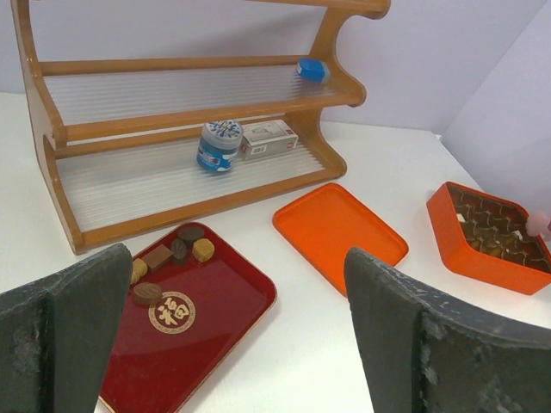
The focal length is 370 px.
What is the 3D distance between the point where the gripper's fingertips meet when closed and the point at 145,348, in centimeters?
31.6

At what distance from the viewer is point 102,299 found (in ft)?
0.385

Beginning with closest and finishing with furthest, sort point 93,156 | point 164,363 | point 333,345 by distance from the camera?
point 164,363 → point 333,345 → point 93,156

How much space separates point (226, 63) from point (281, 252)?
308mm

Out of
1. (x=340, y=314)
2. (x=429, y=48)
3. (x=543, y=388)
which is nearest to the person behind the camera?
(x=543, y=388)

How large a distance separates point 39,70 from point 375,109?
71.7 centimetres

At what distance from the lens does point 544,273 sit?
25.24 inches

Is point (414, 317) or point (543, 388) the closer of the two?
point (543, 388)

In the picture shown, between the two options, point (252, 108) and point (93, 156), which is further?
point (93, 156)

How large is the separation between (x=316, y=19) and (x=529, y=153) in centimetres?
55.7

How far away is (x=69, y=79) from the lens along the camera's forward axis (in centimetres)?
44.2

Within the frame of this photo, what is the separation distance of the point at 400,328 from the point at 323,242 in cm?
51.1

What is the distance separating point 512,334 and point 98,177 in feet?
1.873

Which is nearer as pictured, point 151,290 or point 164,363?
point 164,363

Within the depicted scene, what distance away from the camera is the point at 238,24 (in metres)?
0.637

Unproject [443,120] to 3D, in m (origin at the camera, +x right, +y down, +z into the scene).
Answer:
(0.440, -0.227, 1.004)

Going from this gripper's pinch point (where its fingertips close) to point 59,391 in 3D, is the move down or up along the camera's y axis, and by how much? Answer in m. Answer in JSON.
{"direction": "down", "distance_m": 0.029}

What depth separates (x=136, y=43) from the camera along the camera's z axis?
60.8 centimetres

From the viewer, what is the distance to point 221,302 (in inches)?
18.52

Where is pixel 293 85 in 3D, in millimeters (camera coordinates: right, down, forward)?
(28, -199, 614)

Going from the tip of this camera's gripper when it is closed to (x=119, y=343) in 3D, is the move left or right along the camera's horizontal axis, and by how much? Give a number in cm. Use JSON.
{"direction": "left", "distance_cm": 15.6}

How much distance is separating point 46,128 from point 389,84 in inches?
28.24

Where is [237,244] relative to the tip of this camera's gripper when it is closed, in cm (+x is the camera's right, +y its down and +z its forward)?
(-4.1, 3.8, 39.7)

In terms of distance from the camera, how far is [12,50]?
558 millimetres

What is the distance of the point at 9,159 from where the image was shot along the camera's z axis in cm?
51.2

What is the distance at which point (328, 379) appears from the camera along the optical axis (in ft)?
1.480

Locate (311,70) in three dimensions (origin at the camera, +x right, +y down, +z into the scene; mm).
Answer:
(59, -230, 633)
